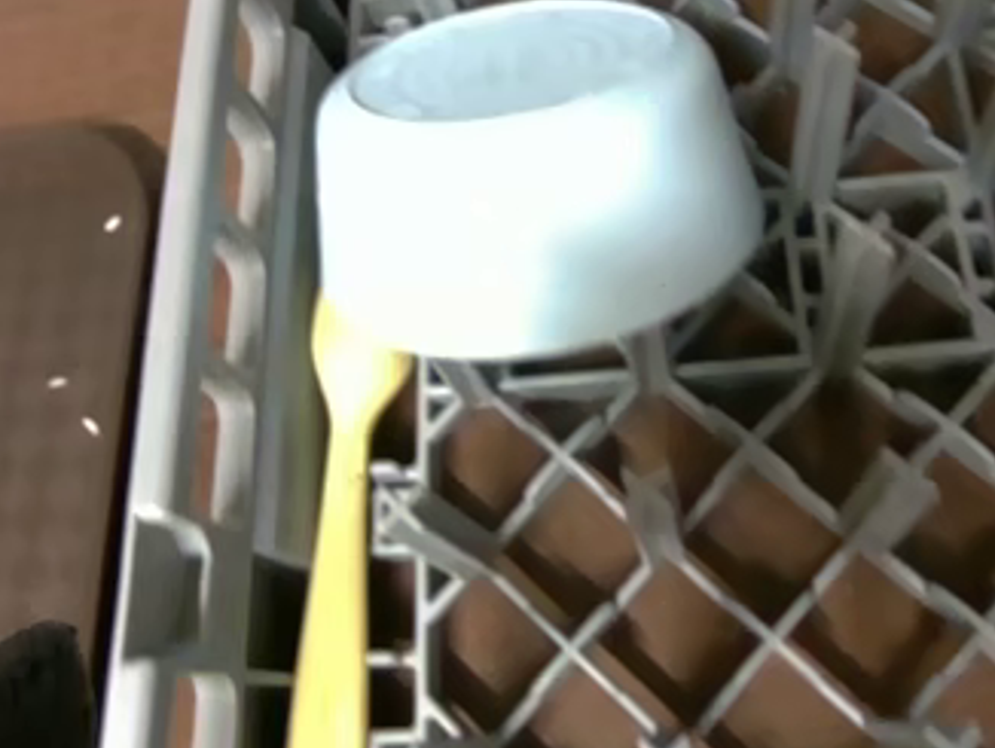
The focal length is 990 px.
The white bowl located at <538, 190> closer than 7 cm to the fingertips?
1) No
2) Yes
1
